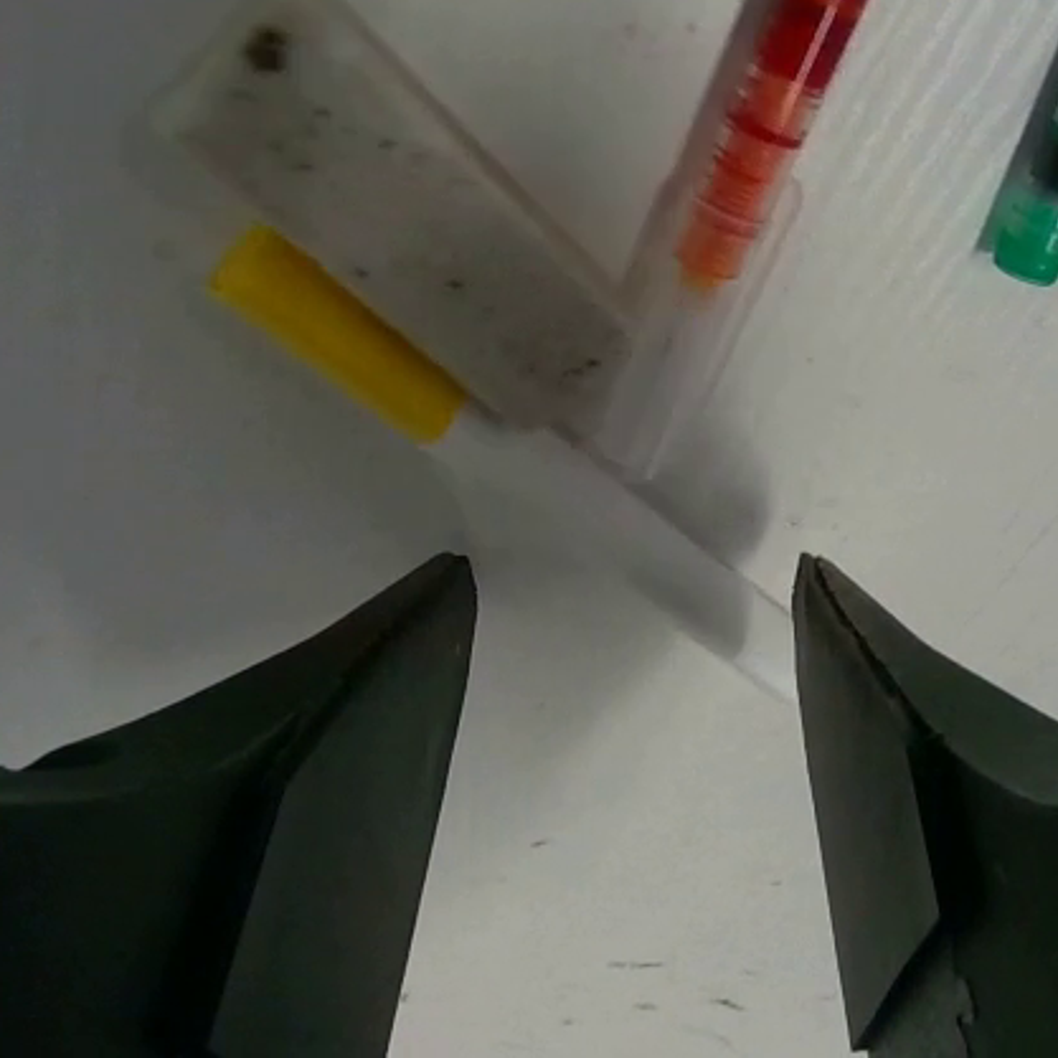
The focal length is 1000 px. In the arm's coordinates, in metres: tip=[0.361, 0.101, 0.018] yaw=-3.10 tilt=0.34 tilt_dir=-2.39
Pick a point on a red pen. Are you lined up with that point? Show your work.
Red pen: pixel (805, 19)
Where the gripper would land: (618, 537)
Error right in the image ≈ 0.021 m
Error up in the image ≈ 0.077 m
Image right, in the arm's axes = (cos(yaw), sin(yaw)) = (cos(-3.10), sin(-3.10)) = (-0.999, -0.042)
Image up, in the arm's axes = (-sin(yaw), cos(yaw)) = (0.042, -0.999)
Move = error right * image right + error up * image up = 0.021 * (-0.999, -0.042) + 0.077 * (0.042, -0.999) = (-0.018, -0.078) m
New position = tip + move = (0.361, 0.101) + (-0.018, -0.078) = (0.343, 0.023) m
Length of the move = sqrt((-0.018)^2 + (-0.078)^2) = 0.080 m
Lined up (within 0.02 m)? 0.080 >= 0.02, so no
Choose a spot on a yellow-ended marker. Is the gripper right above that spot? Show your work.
Yellow-ended marker: pixel (338, 331)
Where the gripper would land: (618, 537)
Error right in the image ≈ -0.033 m
Error up in the image ≈ 0.046 m
Image right, in the arm's axes = (cos(yaw), sin(yaw)) = (cos(-3.10), sin(-3.10)) = (-0.999, -0.042)
Image up, in the arm's axes = (-sin(yaw), cos(yaw)) = (0.042, -0.999)
Move = error right * image right + error up * image up = -0.033 * (-0.999, -0.042) + 0.046 * (0.042, -0.999) = (0.035, -0.045) m
New position = tip + move = (0.361, 0.101) + (0.035, -0.045) = (0.396, 0.056) m
Length of the move = sqrt(0.035^2 + (-0.045)^2) = 0.057 m
Lined up (within 0.02 m)? 0.057 >= 0.02, so no
